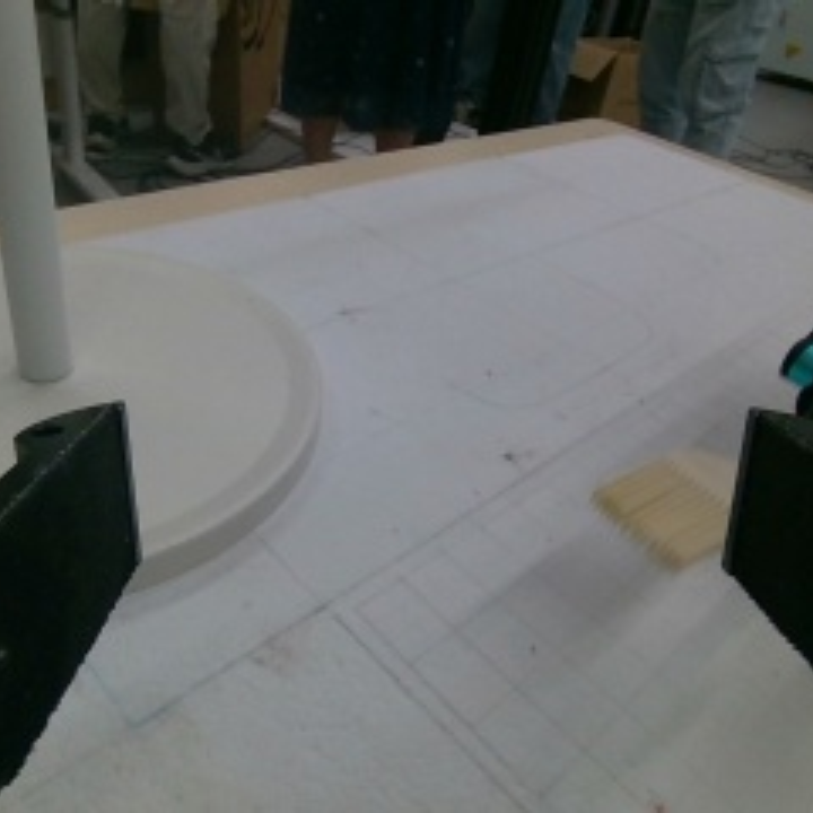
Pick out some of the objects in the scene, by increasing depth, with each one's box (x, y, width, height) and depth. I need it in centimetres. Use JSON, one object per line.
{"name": "wooden brush", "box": [593, 451, 145, 118], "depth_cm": 20.1}
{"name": "cardboard box", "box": [559, 37, 81, 92], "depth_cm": 266.5}

